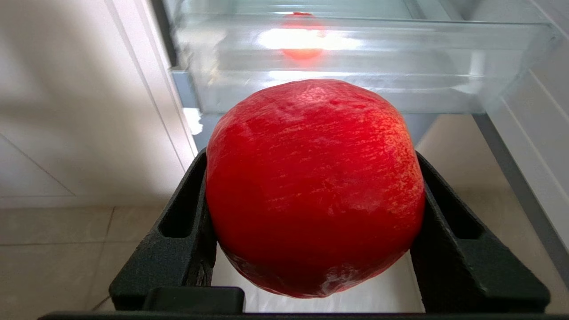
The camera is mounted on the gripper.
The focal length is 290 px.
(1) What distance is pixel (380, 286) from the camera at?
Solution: 109.2 centimeters.
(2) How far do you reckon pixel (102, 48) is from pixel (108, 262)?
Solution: 87.2 centimeters.
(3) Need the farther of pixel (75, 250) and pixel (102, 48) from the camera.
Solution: Pixel (75, 250).
